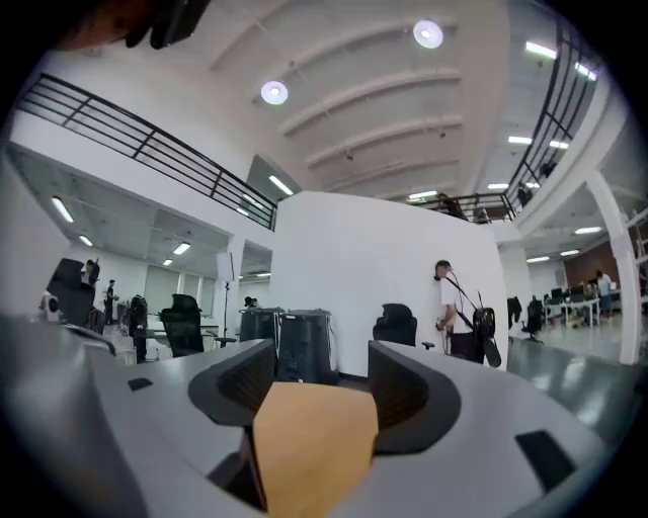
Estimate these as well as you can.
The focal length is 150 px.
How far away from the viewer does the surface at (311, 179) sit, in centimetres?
It's about 517.3 centimetres away.
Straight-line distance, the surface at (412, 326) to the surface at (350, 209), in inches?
Roughly 82.2 inches in a straight line.
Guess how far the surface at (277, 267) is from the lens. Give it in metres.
That's 3.074 metres.
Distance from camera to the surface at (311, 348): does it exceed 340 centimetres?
nope
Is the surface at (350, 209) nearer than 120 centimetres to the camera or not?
nope
